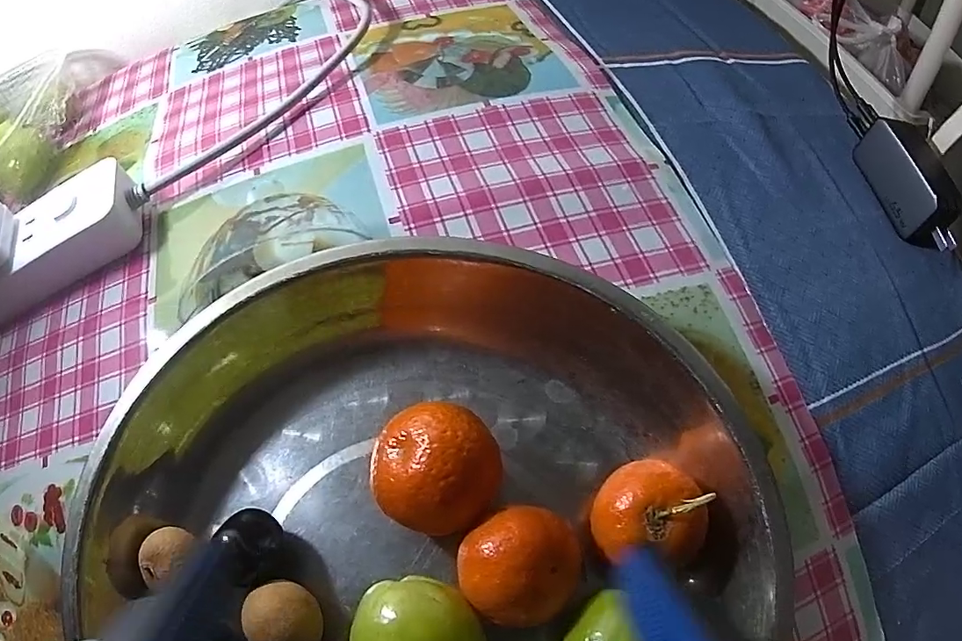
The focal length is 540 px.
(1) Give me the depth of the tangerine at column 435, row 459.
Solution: 14.6 centimetres
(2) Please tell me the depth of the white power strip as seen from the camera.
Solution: 20.5 centimetres
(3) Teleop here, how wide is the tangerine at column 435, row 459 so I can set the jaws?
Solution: 3.9 centimetres
